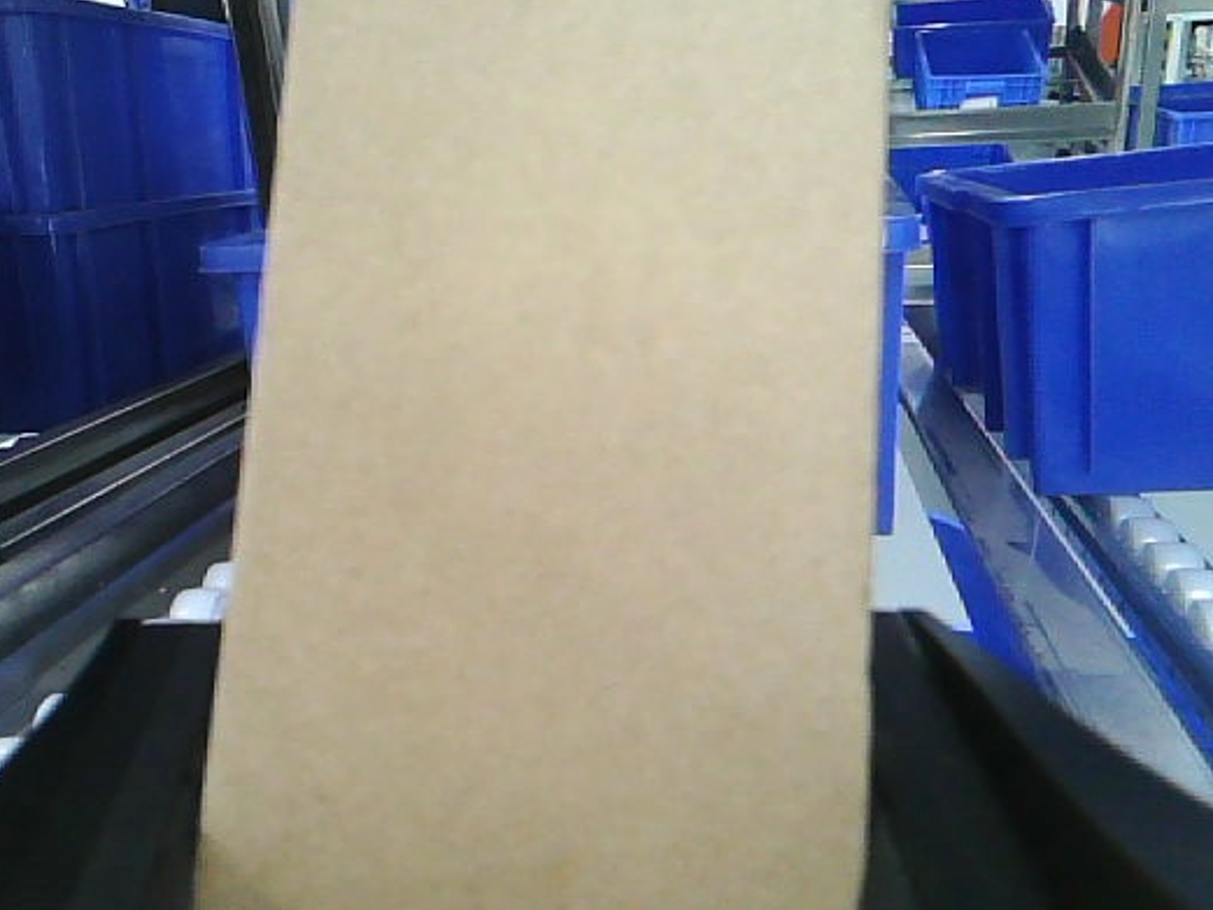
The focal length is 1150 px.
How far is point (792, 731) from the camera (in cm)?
8.2
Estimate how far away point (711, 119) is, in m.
0.09
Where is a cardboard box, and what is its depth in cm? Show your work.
Pixel: (552, 394)
Opposite edges: (251, 406), (875, 423)
Apparent span = √((875 - 251)² + (423 - 406)²) = 624 px
True span ≈ 4.5 cm
Depth = focal length · true span / apparent span = 1150 · 4.5 / 624 = 8.3 cm
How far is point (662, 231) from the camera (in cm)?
8.4
